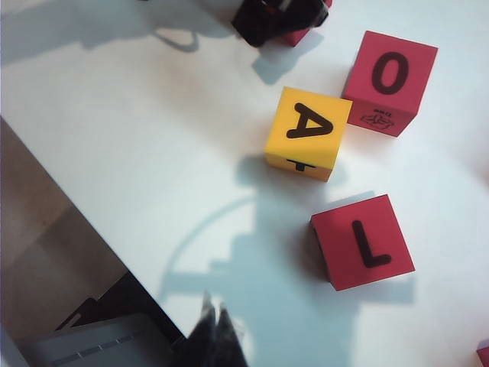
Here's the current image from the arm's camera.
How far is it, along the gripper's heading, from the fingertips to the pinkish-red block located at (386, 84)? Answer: Roughly 7.0 inches.
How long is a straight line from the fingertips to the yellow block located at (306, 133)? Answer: Roughly 6.6 inches.
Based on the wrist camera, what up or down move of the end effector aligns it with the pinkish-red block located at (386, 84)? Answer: Up: 0.6 inches.
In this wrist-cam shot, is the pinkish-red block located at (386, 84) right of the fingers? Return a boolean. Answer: True
